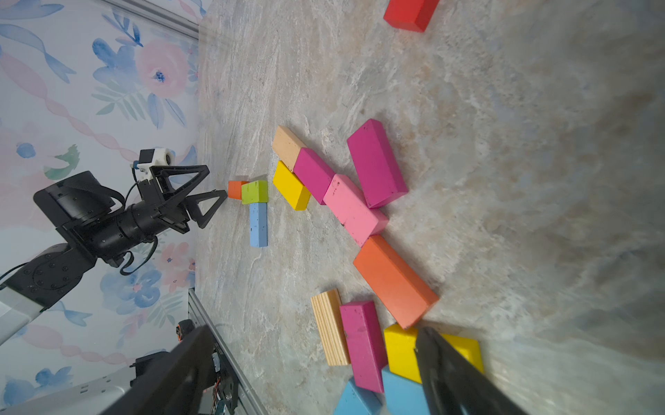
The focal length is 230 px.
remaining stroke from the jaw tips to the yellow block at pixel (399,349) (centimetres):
4.4
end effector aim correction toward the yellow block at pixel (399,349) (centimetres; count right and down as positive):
5.7, 7.0
